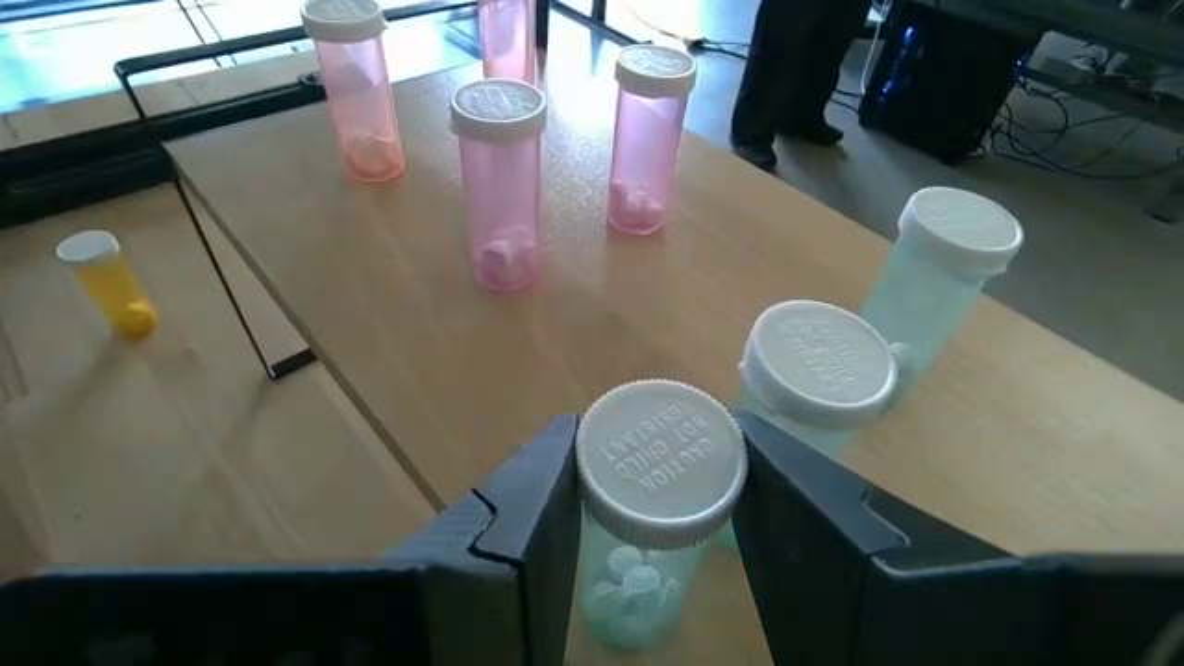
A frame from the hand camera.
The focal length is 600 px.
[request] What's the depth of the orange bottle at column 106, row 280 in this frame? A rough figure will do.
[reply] About 34cm
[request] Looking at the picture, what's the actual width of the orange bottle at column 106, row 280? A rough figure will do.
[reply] About 3cm
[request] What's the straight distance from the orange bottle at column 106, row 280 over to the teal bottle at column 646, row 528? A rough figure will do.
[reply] About 39cm
